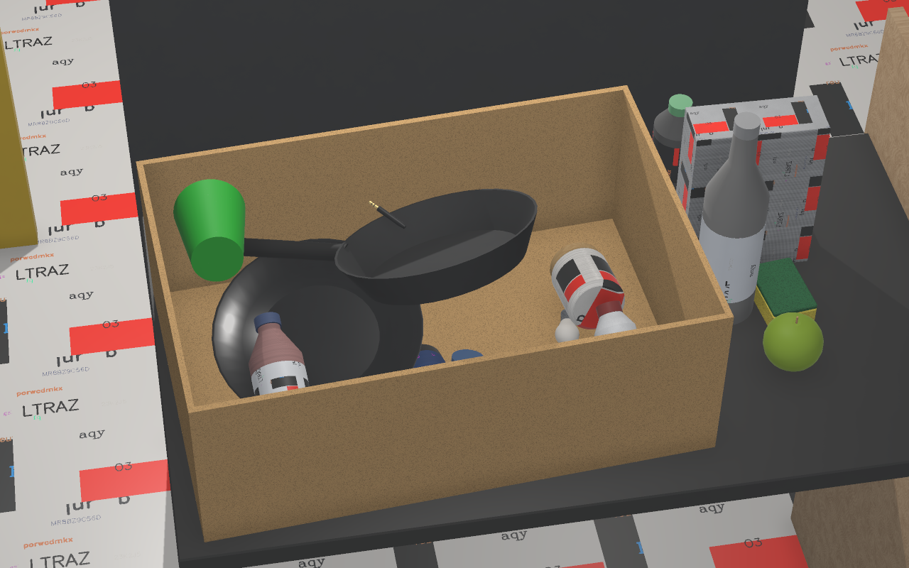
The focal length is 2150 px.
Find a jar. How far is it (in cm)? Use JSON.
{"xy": [584, 282], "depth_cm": 256.1}
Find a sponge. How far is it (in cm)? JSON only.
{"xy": [782, 290], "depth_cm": 263.6}
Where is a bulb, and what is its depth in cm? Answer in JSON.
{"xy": [566, 329], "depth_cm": 259.3}
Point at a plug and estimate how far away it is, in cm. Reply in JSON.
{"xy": [388, 215], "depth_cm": 254.6}
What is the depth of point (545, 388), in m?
2.358
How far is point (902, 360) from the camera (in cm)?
260.4
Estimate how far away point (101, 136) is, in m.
4.146
